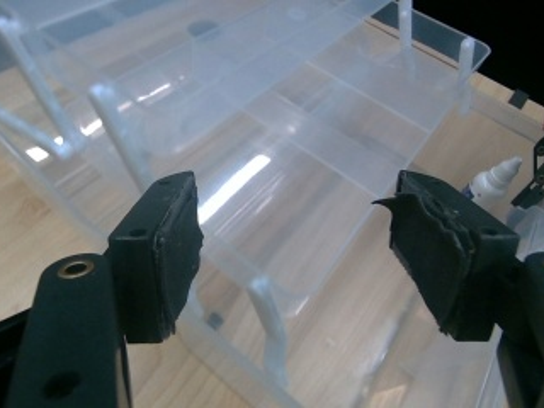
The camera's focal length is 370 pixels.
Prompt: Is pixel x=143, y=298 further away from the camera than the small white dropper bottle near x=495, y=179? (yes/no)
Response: No.

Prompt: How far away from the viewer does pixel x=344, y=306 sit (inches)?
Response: 12.2

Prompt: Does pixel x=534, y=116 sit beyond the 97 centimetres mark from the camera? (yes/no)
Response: No.

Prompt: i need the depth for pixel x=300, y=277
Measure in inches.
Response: 12.4

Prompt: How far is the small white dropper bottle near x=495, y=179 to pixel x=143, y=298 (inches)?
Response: 13.7

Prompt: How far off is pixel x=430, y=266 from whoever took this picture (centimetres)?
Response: 8.7

